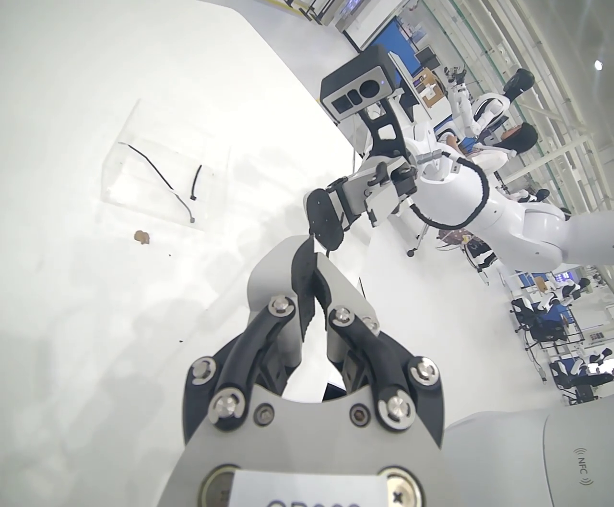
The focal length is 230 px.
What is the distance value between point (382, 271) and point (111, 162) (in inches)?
68.27

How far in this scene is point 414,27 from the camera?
144.65 inches

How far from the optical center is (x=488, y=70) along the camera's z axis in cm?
375.5

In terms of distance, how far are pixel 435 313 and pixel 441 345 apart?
27.9 cm

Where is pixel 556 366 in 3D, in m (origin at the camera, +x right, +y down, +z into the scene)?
(4.141, 1.910, 3.509)

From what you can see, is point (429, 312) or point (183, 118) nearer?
point (183, 118)

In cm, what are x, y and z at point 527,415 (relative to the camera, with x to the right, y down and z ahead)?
(30.7, 23.0, 29.5)

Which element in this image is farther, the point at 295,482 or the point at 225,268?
the point at 225,268

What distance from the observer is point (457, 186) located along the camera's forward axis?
0.306 m

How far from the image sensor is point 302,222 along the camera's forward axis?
35.5 centimetres

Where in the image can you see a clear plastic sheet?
(158, 158)

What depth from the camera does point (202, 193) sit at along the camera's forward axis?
26.0 cm

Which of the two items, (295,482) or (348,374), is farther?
(348,374)

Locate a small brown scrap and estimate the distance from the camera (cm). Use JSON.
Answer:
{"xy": [143, 236], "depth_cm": 20.1}

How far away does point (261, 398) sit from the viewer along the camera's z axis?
0.063m

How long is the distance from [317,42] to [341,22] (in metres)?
1.314

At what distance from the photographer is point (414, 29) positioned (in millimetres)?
3693

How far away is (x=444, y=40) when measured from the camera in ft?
12.024

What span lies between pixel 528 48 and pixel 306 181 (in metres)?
5.786
